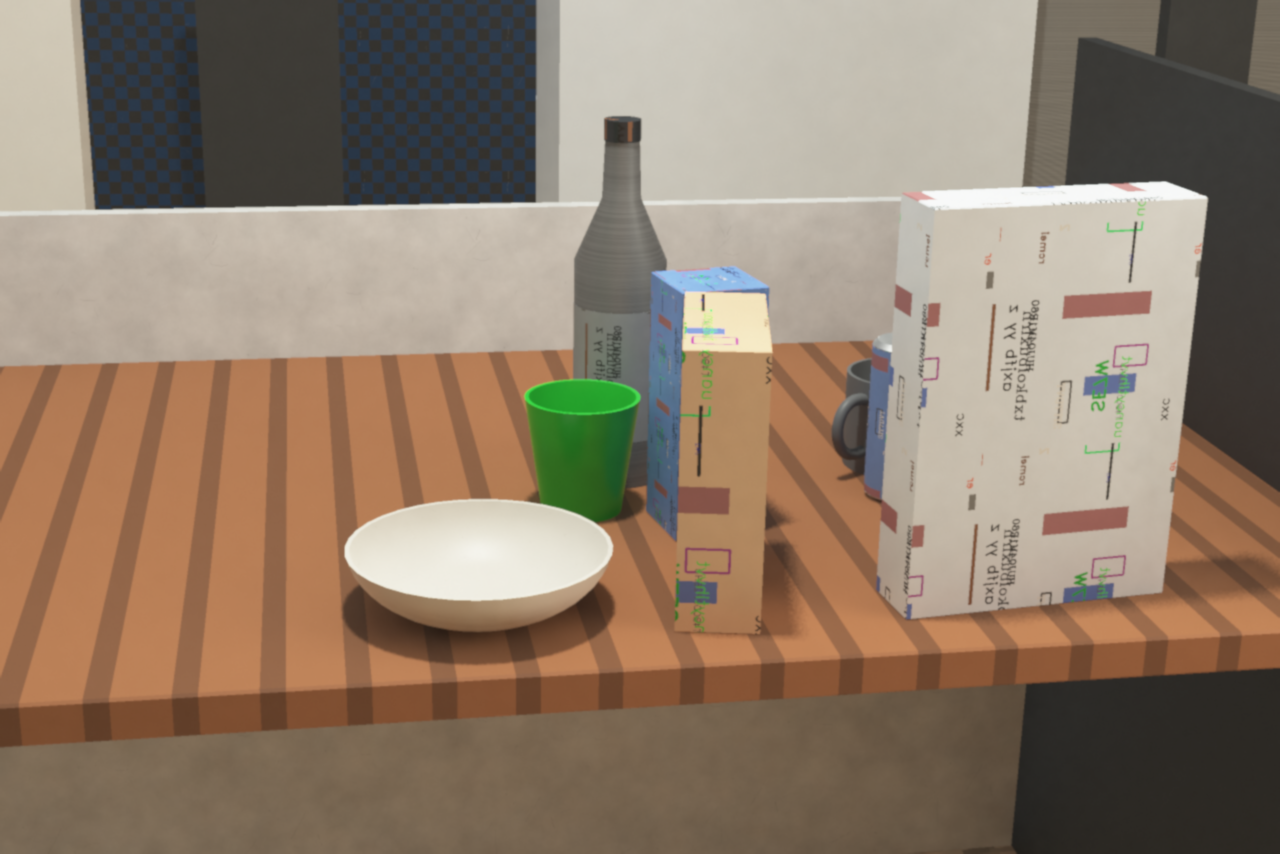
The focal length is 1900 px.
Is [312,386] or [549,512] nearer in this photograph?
[549,512]

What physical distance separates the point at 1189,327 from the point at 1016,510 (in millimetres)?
175

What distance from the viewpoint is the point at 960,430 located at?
1.30 metres

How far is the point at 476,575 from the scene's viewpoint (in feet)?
4.54

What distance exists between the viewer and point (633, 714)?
6.933 ft

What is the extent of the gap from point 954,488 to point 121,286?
3.058 ft

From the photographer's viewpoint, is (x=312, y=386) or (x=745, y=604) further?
(x=312, y=386)

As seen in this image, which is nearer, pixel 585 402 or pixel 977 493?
pixel 977 493

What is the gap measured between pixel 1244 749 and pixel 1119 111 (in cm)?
63.5

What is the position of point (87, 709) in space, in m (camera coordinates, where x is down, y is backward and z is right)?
(0.178, -1.195, -0.348)

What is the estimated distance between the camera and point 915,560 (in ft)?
4.33

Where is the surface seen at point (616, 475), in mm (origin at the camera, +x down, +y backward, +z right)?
(38, -1494, -19)

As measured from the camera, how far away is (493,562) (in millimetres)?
1396

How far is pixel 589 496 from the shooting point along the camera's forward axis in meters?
1.49

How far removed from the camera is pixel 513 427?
172.1 cm

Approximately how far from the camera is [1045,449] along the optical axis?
1.32 metres

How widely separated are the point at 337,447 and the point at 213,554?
25.5 cm
